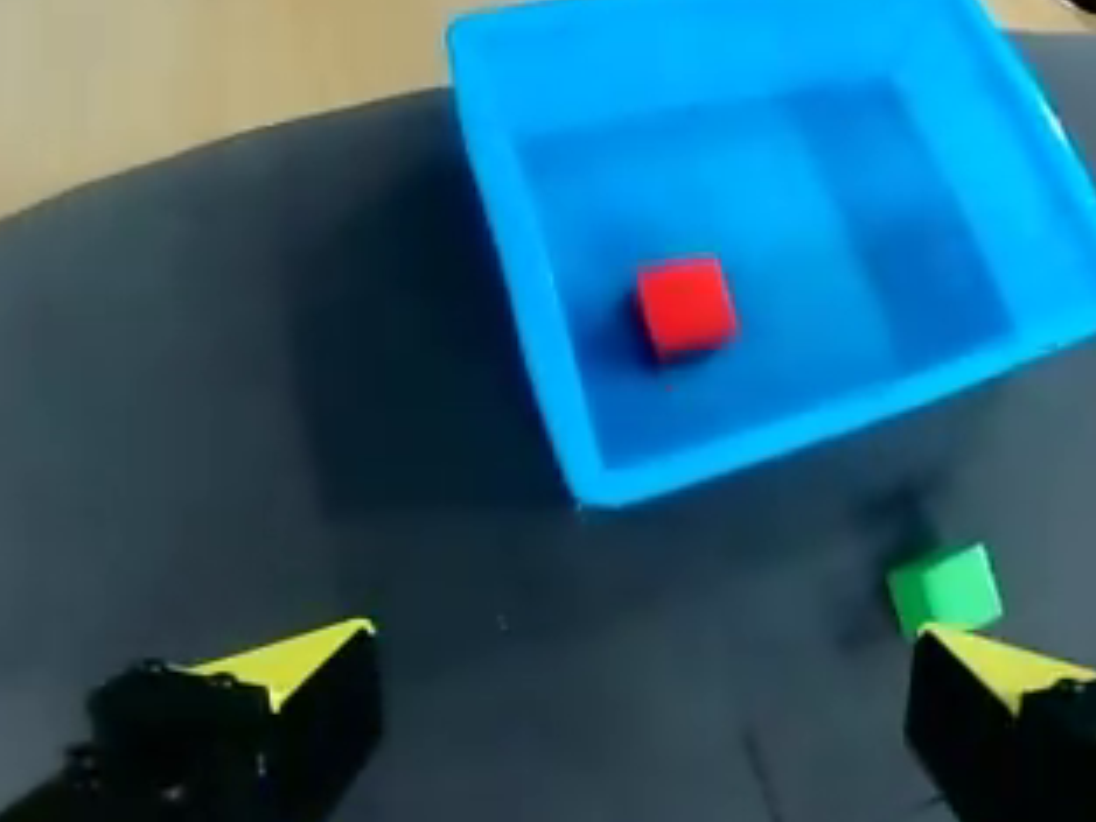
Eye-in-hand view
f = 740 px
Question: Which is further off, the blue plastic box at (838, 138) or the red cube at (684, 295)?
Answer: The blue plastic box

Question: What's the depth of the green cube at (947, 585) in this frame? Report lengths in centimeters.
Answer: About 23.8 cm

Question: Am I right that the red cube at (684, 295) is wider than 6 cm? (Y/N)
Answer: N

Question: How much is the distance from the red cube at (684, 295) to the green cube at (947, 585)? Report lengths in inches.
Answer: About 5.5 in

